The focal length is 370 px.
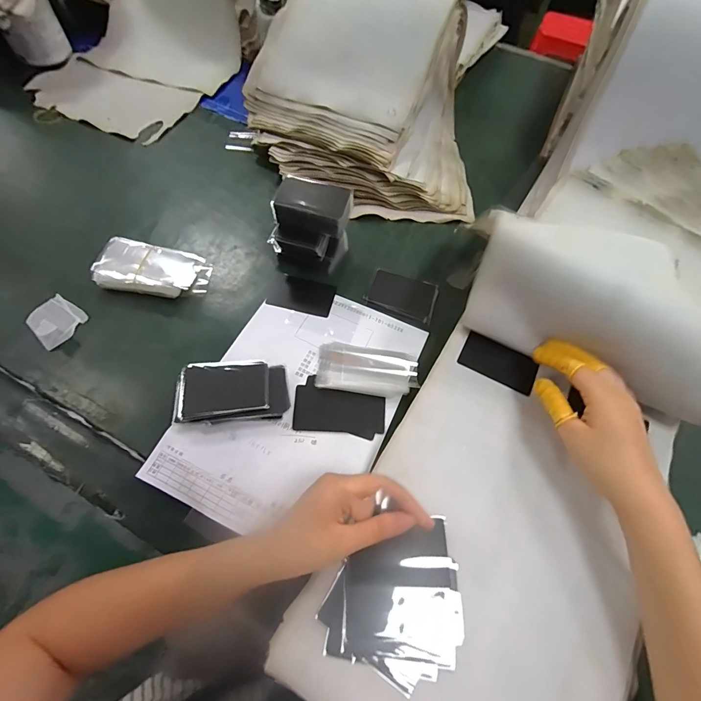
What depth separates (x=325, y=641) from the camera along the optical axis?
287 mm

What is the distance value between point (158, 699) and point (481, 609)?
0.366m

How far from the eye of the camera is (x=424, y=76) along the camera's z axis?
55.5cm

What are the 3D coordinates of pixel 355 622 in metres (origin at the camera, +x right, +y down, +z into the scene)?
(0.004, 0.217, 0.294)

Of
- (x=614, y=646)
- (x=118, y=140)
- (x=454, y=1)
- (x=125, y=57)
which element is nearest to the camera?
(x=614, y=646)

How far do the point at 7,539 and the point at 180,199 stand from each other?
1054mm

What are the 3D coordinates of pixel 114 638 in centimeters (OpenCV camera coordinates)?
(-18.2, 22.2, 28.3)

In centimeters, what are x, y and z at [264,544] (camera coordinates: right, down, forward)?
(-6.8, 15.2, 28.9)

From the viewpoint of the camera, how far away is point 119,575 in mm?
309

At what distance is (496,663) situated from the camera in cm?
28.6

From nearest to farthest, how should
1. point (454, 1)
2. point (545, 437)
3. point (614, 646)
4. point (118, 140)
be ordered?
point (614, 646) → point (545, 437) → point (454, 1) → point (118, 140)

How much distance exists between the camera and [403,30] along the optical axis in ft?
1.715

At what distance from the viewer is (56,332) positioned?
16.65 inches

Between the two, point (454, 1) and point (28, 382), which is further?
point (454, 1)

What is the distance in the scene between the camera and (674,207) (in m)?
0.505

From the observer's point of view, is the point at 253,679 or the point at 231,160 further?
the point at 231,160

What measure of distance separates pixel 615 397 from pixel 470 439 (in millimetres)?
132

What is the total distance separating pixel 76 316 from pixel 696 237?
2.638ft

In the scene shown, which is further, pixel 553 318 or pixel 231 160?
pixel 231 160

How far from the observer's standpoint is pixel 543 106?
0.767 meters

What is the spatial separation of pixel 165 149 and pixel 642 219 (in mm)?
724

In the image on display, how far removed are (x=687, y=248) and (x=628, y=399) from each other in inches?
11.84

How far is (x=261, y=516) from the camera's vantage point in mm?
354
